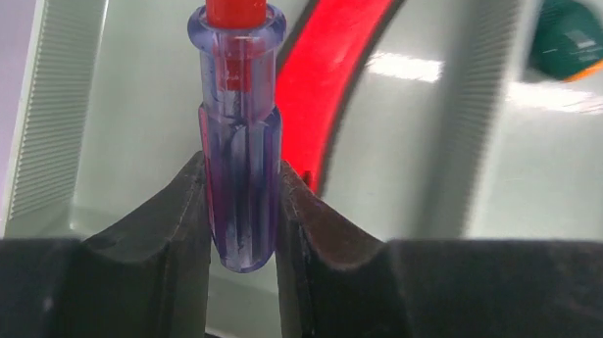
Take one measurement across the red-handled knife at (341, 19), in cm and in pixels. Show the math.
True span ≈ 3.0 cm
Edge pixels: (307, 4), (380, 37)
Span in the image = sqrt((380 - 307)^2 + (37 - 4)^2) = 80 px
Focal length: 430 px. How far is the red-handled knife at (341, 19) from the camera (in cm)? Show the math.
Depth = focal length * true span / span in the image = 430 * 3.0 / 80 = 16.1 cm
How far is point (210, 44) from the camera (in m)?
0.091
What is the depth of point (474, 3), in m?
0.159
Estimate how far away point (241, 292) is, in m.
0.184
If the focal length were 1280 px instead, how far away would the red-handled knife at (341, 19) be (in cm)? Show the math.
Depth = focal length * true span / span in the image = 1280 * 3.0 / 80 = 48.0 cm
